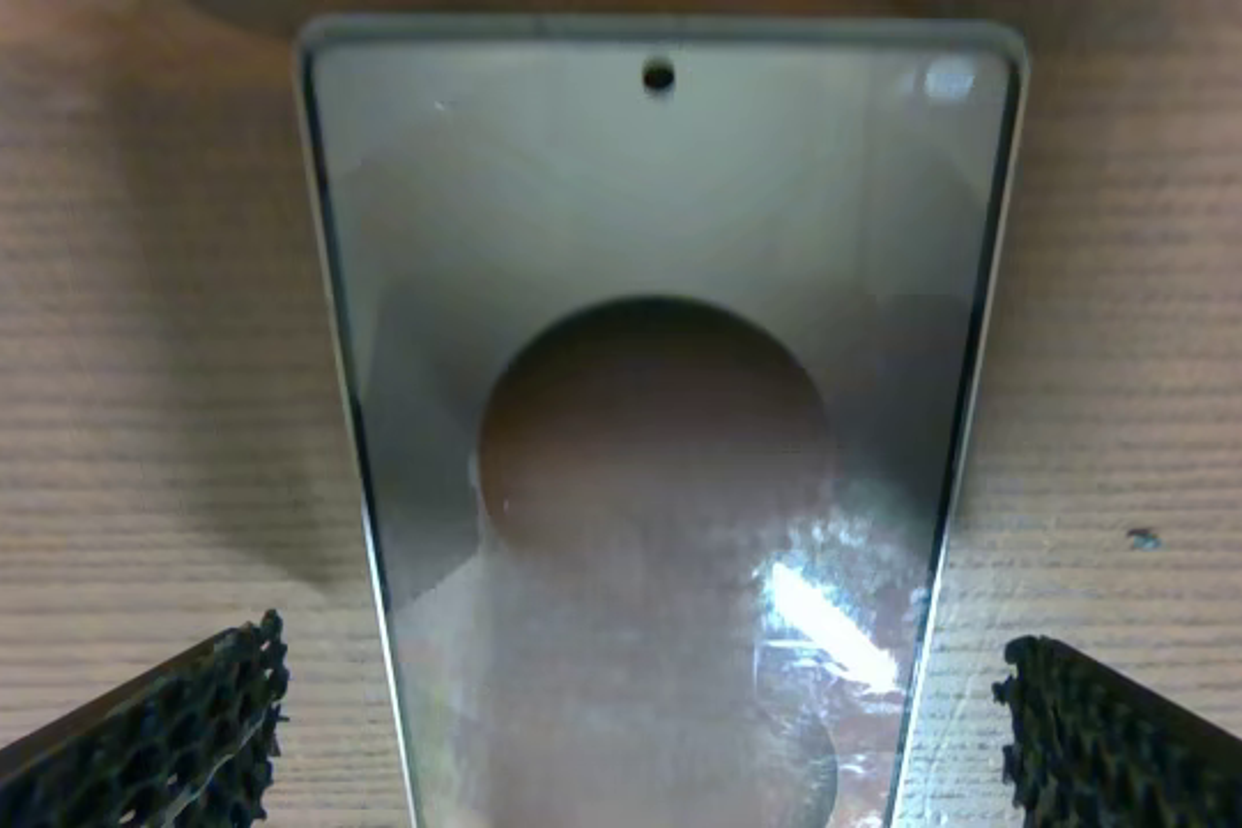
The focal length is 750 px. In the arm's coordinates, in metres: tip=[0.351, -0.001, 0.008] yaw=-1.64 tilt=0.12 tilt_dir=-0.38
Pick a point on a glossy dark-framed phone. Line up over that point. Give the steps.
Glossy dark-framed phone: at (652, 346)
Going straight down, the gripper lands at: (651, 597)
Offset right in the picture ≈ 0.000 m
Offset up in the picture ≈ 0.040 m
Picture right, in the arm's axes = (cos(yaw), sin(yaw)) = (cos(-1.64), sin(-1.64)) = (-0.069, -0.998)
Picture up, in the arm's axes = (-sin(yaw), cos(yaw)) = (0.998, -0.069)
Move = offset right * picture right + offset up * picture up = 0.000 * (-0.069, -0.998) + 0.040 * (0.998, -0.069) = (0.040, -0.003) m
Goal = tip + move = (0.351, -0.001) + (0.040, -0.003) = (0.391, -0.004) m
Length of the move = sqrt(0.040^2 + (-0.003)^2) = 0.040 m
Lined up before the move (within 0.02 m)? 0.040 >= 0.02, so no
